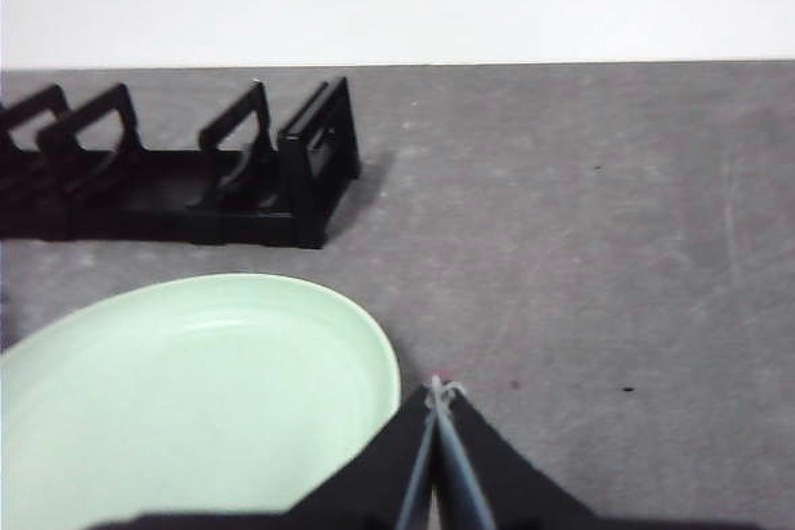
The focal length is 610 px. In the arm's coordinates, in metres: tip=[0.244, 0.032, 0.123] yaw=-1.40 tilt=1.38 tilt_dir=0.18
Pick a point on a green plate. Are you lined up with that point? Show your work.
Green plate: pixel (189, 405)
Where the gripper would land if it went straight down: below the picture
Offset right in the picture ≈ -0.127 m
Offset up in the picture ≈ 0.117 m
Picture right, in the arm's axes = (cos(yaw), sin(yaw)) = (cos(-1.40), sin(-1.40)) = (0.170, -0.985)
Picture up, in the arm's axes = (-sin(yaw), cos(yaw)) = (0.985, 0.170)
Move = offset right · picture right + offset up · picture up = -0.127 · (0.170, -0.985) + 0.117 · (0.985, 0.170) = (0.094, 0.145) m
Target = tip + move = (0.244, 0.032) + (0.094, 0.145) = (0.338, 0.177) m
Length of the move = √(0.094² + 0.145²) = 0.173 m
Lined up (within 0.02 m)? 0.173 ≥ 0.02, so no
